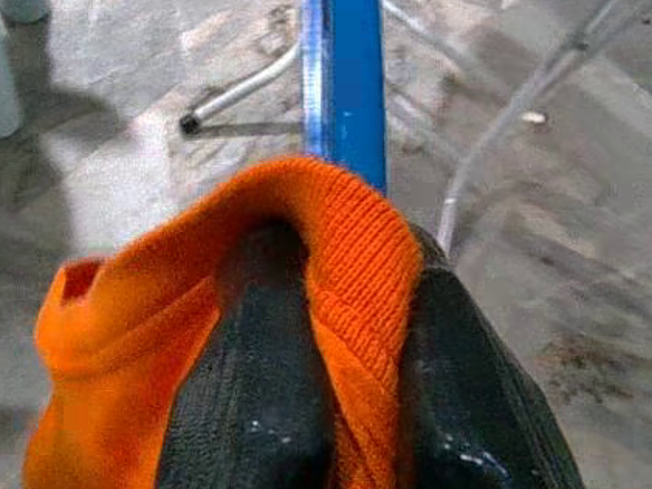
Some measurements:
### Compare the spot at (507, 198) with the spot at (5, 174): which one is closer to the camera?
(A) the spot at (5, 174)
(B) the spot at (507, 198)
A

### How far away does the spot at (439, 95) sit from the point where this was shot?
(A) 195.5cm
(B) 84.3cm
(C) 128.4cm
C

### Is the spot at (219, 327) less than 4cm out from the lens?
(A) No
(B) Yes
A

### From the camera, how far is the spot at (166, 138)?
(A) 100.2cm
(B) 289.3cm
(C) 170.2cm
A

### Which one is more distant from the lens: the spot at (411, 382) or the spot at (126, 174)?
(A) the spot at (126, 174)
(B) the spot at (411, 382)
A

